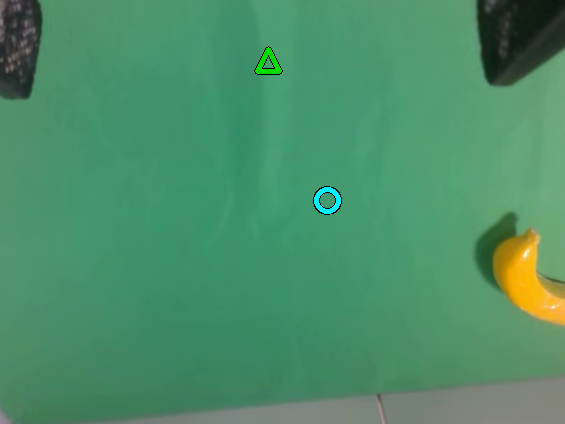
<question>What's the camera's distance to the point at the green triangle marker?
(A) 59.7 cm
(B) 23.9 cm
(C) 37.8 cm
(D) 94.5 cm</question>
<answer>(C) 37.8 cm</answer>
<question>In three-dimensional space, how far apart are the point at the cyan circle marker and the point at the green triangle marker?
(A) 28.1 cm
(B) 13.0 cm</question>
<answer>(B) 13.0 cm</answer>
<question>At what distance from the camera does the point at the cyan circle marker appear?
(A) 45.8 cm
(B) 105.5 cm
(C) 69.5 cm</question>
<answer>(A) 45.8 cm</answer>
